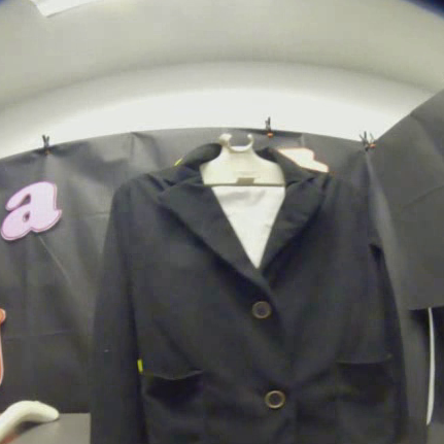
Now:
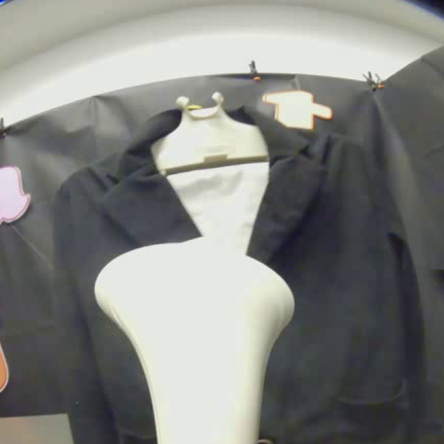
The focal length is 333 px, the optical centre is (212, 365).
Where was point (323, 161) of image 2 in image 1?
[323, 188]
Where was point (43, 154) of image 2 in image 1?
[79, 176]
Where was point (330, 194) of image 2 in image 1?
[326, 211]
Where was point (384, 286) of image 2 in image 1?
[369, 279]
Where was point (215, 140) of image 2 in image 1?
[247, 167]
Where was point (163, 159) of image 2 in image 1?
[207, 176]
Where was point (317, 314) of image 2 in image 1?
[319, 295]
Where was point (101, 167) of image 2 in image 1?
[159, 174]
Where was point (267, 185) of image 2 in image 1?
[283, 200]
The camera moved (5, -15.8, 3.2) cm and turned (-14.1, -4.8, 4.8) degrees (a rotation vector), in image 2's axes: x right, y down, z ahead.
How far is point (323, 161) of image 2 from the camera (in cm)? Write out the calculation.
In image 1: (323, 188)
Lens distortion: too large to triangulate
Depth ≈ 29.8 cm
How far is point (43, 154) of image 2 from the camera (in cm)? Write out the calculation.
In image 1: (79, 176)
Lens distortion: too large to triangulate
Depth ≈ 64.7 cm
